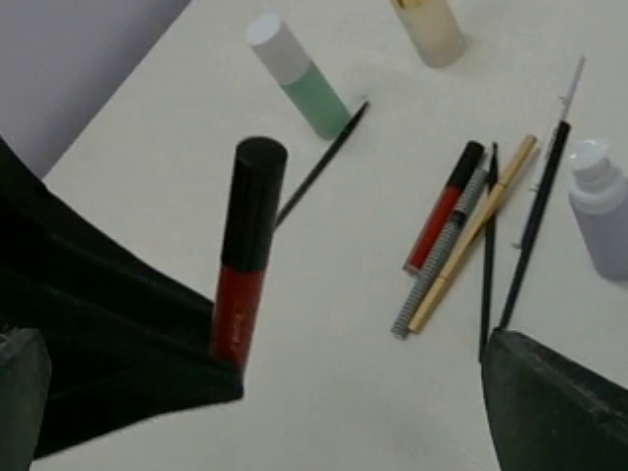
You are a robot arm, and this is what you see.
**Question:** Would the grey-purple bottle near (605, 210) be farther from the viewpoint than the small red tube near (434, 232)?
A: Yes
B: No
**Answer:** B

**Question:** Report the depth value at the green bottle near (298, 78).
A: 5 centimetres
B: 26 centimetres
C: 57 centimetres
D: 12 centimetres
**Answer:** C

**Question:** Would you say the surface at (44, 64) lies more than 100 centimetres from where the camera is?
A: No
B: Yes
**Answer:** A

